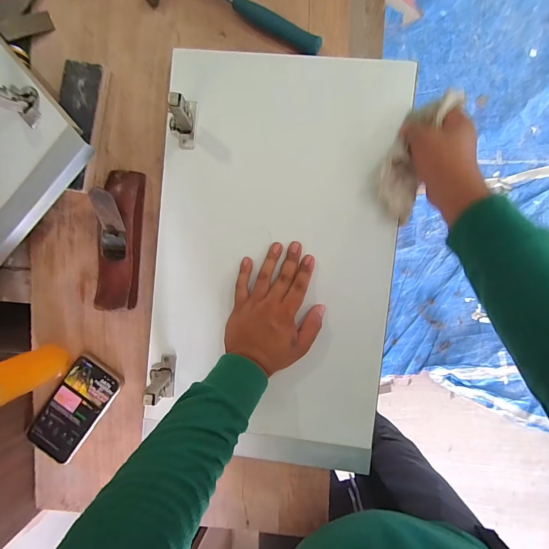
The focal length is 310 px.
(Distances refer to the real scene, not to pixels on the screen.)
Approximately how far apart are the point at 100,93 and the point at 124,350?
1.199 feet

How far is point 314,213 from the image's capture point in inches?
16.32

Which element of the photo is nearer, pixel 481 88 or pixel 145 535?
pixel 145 535

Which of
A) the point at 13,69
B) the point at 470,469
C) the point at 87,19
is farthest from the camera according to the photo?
the point at 470,469

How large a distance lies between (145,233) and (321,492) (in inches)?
17.77

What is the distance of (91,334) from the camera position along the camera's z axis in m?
0.450

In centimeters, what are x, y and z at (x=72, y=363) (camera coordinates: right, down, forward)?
(-29.7, 13.1, 45.1)

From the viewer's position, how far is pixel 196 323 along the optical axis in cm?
42.0

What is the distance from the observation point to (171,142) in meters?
0.413

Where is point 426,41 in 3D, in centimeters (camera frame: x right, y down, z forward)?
(54.9, -83.8, 110.5)

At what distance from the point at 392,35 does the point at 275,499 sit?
1438 mm

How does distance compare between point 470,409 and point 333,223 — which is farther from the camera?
point 470,409

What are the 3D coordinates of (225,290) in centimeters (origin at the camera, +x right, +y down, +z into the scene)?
(-6.6, 2.1, 41.5)

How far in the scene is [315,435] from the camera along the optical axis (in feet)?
1.375

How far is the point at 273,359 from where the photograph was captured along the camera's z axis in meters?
0.368

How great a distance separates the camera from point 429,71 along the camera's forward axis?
1.115 metres

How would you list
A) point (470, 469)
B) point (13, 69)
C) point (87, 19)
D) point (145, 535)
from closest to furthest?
point (145, 535)
point (13, 69)
point (87, 19)
point (470, 469)

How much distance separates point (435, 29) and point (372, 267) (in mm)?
1198

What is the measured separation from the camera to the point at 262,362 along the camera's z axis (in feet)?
1.204

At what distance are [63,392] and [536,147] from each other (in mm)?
1530

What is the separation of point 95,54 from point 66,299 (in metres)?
0.357

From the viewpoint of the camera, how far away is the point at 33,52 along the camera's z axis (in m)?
0.445

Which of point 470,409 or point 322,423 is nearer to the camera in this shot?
point 322,423
